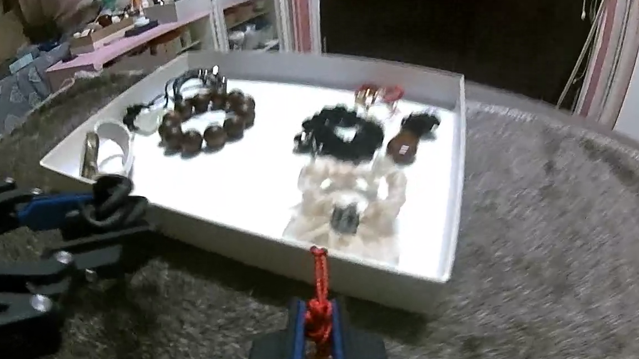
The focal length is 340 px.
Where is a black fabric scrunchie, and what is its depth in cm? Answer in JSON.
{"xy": [319, 138], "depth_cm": 26.0}
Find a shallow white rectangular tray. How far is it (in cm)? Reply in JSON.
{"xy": [229, 201], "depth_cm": 23.1}
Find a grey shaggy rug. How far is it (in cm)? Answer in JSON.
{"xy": [591, 299], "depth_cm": 15.8}
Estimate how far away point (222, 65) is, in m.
0.377
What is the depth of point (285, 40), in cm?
147.6
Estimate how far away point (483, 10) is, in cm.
128.4
